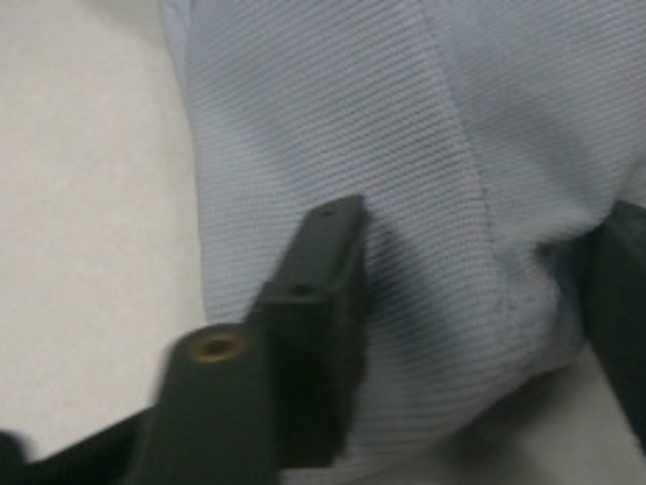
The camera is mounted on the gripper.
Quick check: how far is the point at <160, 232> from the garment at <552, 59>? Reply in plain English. It's about 9.5 centimetres.
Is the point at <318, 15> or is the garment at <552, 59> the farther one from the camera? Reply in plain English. The farther one is the point at <318, 15>.
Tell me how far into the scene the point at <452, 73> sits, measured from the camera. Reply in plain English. 9.1 centimetres or so.
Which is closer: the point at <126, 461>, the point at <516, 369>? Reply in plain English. The point at <126, 461>, I think.
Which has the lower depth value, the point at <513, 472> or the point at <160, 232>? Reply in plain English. Should be the point at <513, 472>.
